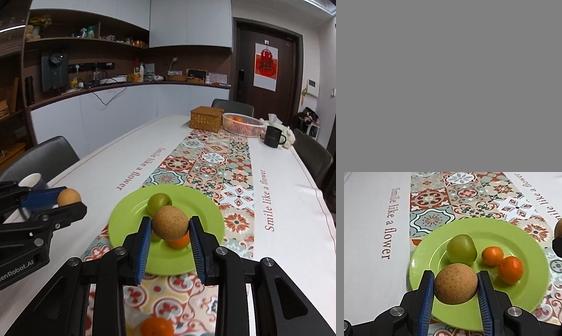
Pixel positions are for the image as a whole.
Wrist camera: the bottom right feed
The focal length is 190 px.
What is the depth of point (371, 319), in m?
0.237
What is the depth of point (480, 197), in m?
0.470
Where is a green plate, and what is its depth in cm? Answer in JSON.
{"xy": [532, 252], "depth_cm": 30.0}
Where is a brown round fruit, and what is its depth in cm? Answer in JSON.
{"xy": [455, 283], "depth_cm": 10.6}
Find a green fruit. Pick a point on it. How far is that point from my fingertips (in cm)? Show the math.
Where the fingertips would meet: pixel (455, 277), depth: about 13.1 cm
Green fruit: pixel (461, 249), depth: about 27.8 cm
Forward = object depth - fingertip depth = 27.8 - 13.1 = 14.7 cm
Right of the fingertips: about 0.9 cm
Down from the fingertips: about -0.3 cm
Distance = sqrt(forward^2 + right^2 + down^2) = sqrt(14.7^2 + 0.9^2 + (-0.3)^2) = 14.7 cm
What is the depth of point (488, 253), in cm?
28.8
